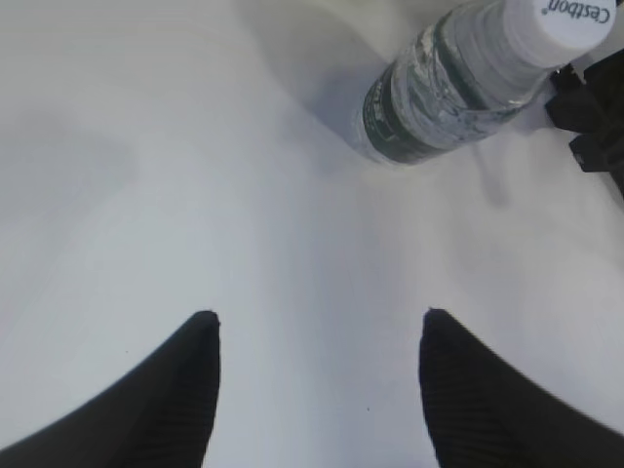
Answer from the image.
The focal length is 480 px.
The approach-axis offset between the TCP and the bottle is 8.9 cm.
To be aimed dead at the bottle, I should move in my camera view up.
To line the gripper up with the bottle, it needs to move 5.9 cm to the right.
